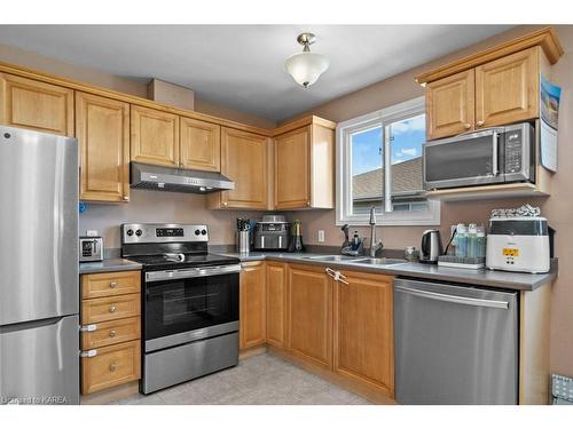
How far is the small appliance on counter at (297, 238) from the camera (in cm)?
348.8
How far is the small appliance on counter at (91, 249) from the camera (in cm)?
241.6
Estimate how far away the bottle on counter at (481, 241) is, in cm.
206.2
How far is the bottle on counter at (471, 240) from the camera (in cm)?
209.0
